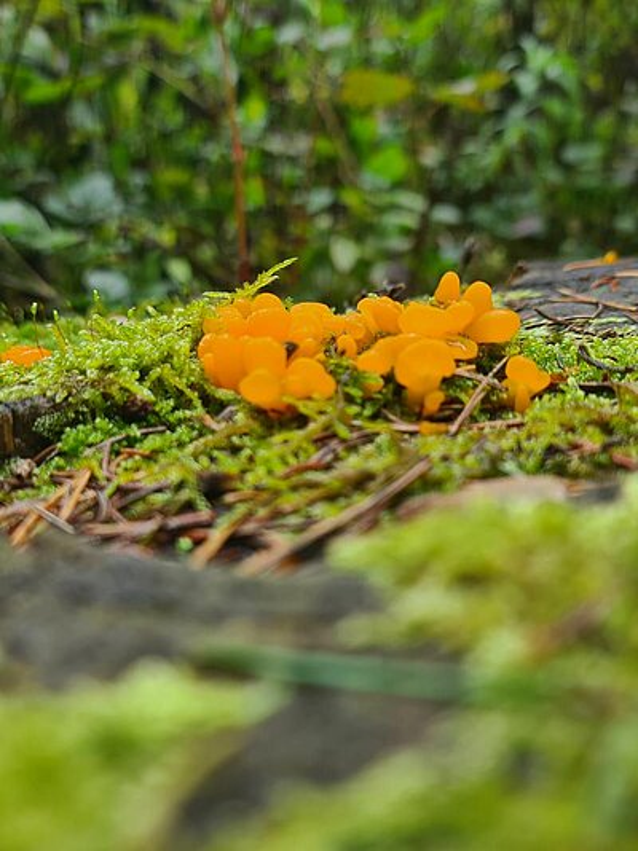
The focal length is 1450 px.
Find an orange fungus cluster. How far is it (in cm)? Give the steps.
Pixel: (364, 340)
Endpoints: (198, 349), (543, 372)
Size in pixels = √((543 - 198)² + (372 - 349)²) = 346 px
True size ≈ 4.7 cm
Distance = focal length · true size / size in pixels = 1450 · 4.7 / 346 = 19.7 cm
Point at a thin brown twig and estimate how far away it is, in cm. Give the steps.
Pixel: (337, 521)
Endpoints: (241, 572), (431, 466)
Size in pixels = √((431 - 241)² + (572 - 466)²) = 218 px
True size ≈ 2.4 cm
Distance = focal length · true size / size in pixels = 1450 · 2.4 / 218 = 16.0 cm
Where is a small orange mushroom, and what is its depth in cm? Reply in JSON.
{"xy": [523, 381], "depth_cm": 19.9}
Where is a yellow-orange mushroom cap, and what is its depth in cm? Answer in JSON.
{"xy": [423, 364], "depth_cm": 19.0}
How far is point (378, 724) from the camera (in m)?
0.13
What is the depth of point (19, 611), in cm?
14.5
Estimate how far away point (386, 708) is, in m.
0.13
